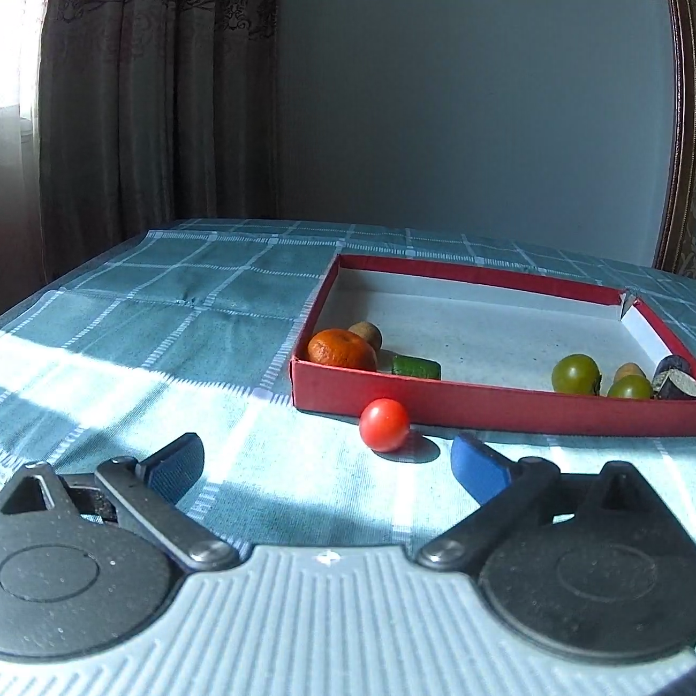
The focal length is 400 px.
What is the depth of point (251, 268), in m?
0.43
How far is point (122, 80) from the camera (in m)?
0.63
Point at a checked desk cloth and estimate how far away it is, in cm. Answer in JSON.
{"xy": [170, 337], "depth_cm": 29.6}
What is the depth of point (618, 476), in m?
0.07
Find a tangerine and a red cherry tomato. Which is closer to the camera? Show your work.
Tangerine: pixel (333, 346), depth ≈ 22.7 cm
Red cherry tomato: pixel (384, 421), depth ≈ 19.5 cm
Comparison: 19.5 < 22.7
Closer: red cherry tomato
